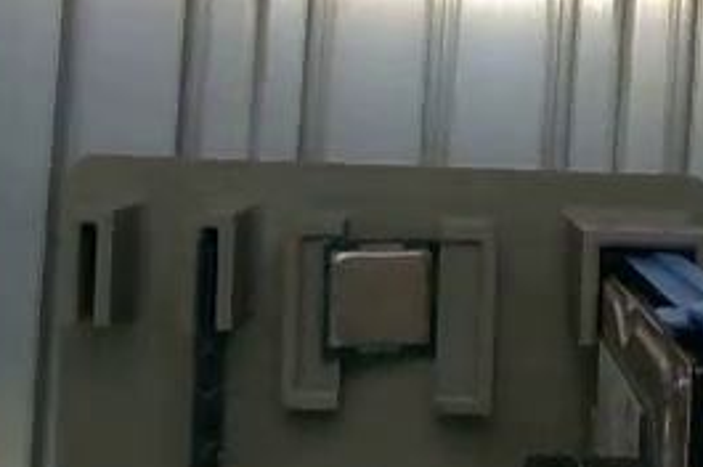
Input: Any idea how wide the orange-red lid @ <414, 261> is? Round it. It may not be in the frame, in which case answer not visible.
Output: not visible
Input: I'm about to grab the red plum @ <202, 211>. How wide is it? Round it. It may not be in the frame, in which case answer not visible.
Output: not visible
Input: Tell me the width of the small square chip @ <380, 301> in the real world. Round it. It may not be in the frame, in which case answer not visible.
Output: Approximately 0.03 meters.
